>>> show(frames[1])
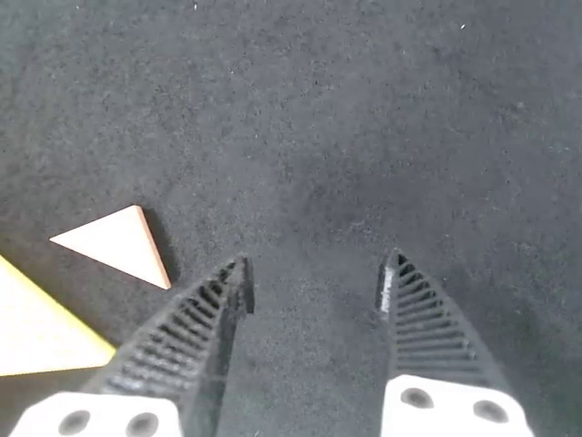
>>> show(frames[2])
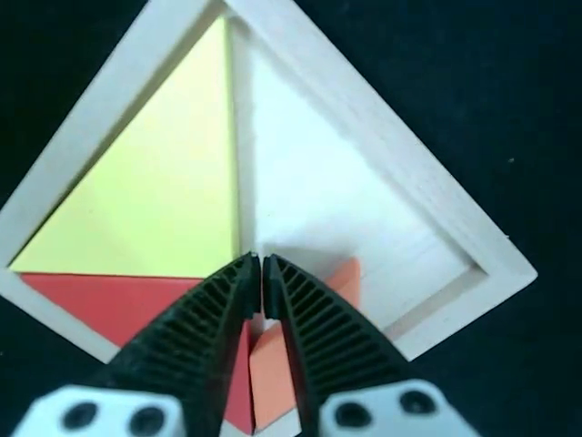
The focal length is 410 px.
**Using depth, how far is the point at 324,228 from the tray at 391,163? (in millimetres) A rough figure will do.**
30 mm.

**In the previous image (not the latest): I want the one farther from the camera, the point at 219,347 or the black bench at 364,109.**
The black bench at 364,109.

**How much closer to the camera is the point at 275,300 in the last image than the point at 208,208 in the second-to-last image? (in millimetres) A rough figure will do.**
50 mm.

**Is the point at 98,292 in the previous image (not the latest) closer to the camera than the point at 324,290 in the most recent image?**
Nope.

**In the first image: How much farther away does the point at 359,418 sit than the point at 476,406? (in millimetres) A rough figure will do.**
92 mm.

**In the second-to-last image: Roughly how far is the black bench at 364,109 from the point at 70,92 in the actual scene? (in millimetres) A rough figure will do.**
120 mm.

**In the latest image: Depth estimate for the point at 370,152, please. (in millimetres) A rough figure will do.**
123 mm.

